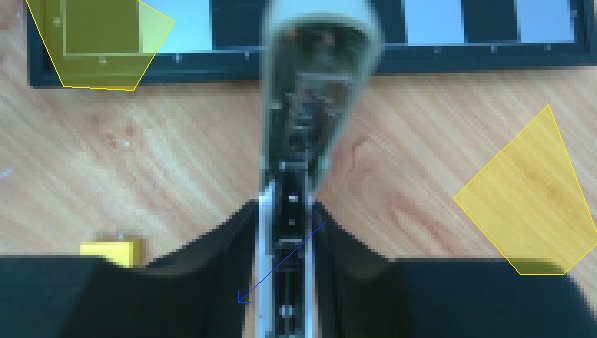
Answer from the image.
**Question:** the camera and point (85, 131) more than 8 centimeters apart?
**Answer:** Yes

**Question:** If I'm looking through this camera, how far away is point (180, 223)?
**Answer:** 16.7 centimeters

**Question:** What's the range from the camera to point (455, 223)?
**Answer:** 18.6 centimeters

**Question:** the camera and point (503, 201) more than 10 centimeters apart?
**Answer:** Yes

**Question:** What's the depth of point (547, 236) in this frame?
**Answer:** 19.3 centimeters

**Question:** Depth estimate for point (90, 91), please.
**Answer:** 16.7 centimeters

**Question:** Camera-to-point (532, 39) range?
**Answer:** 17.9 centimeters

